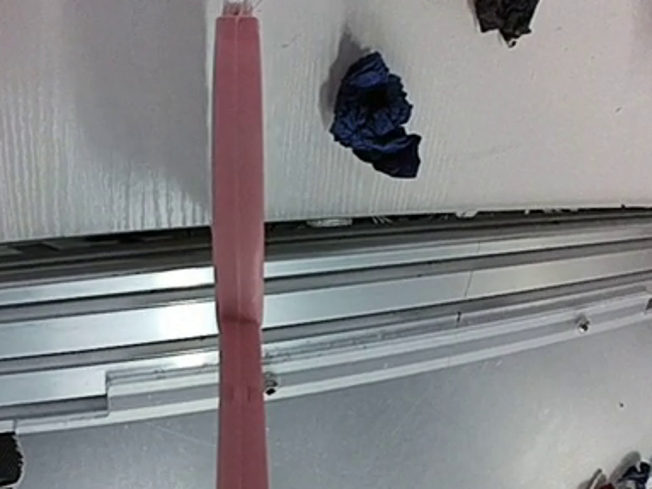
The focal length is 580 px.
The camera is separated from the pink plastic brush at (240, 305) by 11.4 cm.
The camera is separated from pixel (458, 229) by 31.9 cm.
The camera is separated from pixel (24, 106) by 20.3 cm.
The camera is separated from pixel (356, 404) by 34.4 cm.
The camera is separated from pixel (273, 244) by 27.4 cm.
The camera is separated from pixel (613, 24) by 30.4 cm.
